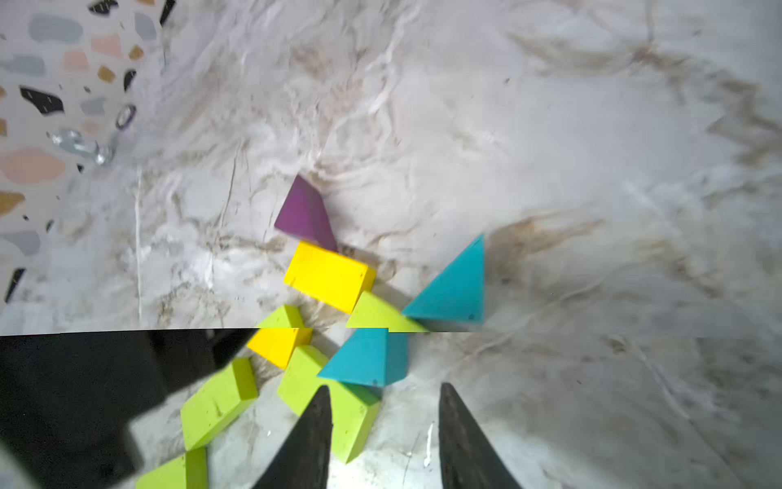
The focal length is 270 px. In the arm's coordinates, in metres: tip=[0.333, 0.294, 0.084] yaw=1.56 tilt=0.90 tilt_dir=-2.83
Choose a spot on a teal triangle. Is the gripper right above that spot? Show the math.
Teal triangle: pixel (364, 355)
Spot straight below the gripper: (431, 384)
Gap right in the image: about -0.030 m
Gap up in the image: about 0.014 m
Image right, in the arm's axes = (cos(yaw), sin(yaw)) = (cos(1.56), sin(1.56)) = (0.011, 1.000)
Image up, in the arm's axes = (-sin(yaw), cos(yaw)) = (-1.000, 0.011)
Move = gap right * image right + gap up * image up = -0.030 * (0.011, 1.000) + 0.014 * (-1.000, 0.011) = (-0.014, -0.030) m
Goal = tip + move = (0.333, 0.294) + (-0.014, -0.030) = (0.319, 0.264) m
Length of the move = sqrt((-0.014)^2 + (-0.030)^2) = 0.033 m
Lined up (within 0.02 m)? 0.033 >= 0.02, so no
